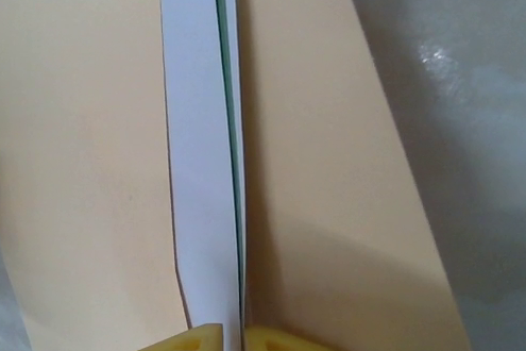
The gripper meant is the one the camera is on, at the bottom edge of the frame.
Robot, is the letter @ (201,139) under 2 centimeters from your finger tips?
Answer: No.
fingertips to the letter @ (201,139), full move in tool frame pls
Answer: 0.7 centimeters to the left, 4.2 centimeters up, 1.7 centimeters forward.
